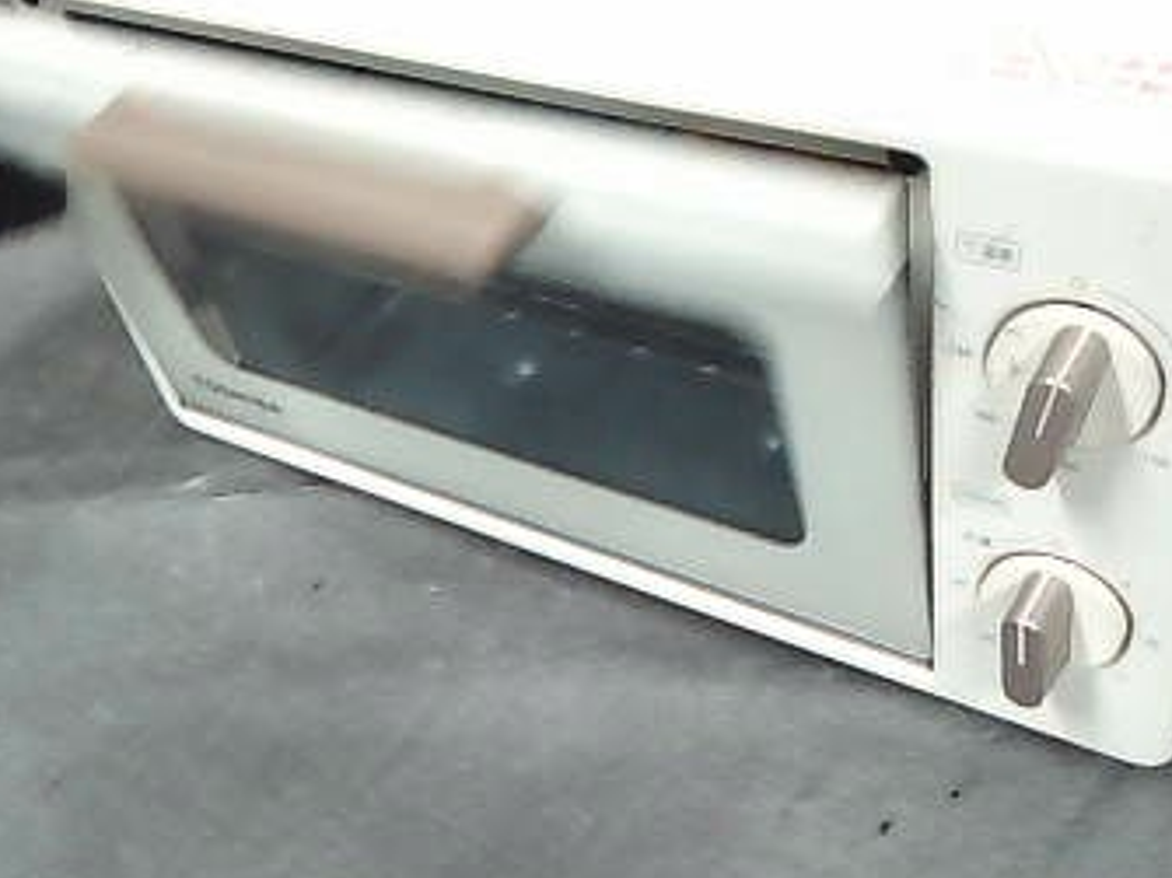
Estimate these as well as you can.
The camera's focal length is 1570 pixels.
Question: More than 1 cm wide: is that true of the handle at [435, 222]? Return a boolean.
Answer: true

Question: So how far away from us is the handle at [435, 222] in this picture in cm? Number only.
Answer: 36.7

